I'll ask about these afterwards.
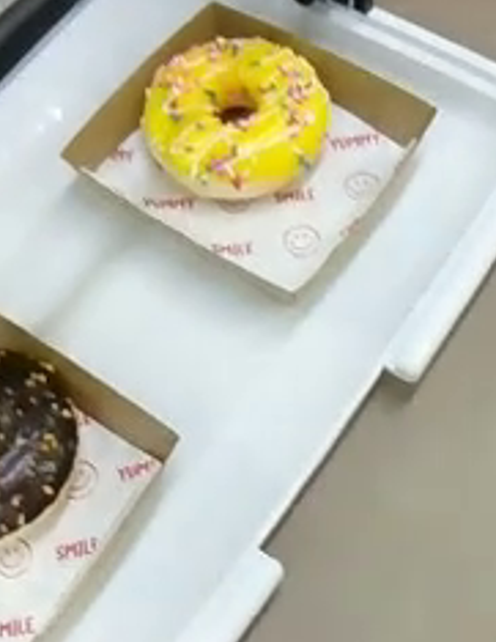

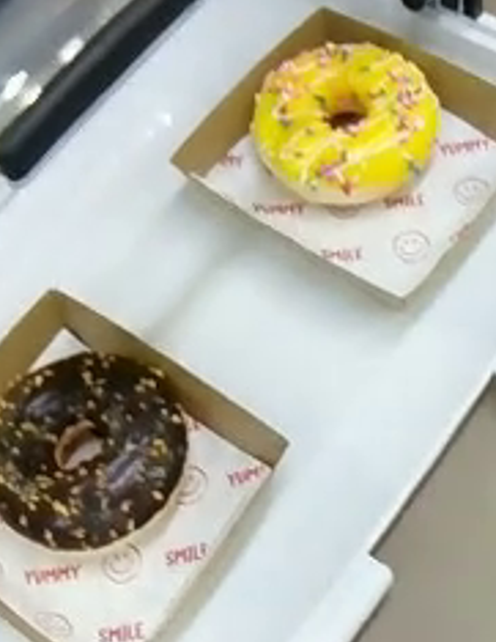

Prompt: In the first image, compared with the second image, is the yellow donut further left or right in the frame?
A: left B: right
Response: A

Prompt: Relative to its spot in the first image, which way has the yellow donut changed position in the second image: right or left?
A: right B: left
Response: A

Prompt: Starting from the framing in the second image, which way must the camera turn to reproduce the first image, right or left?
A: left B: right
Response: B

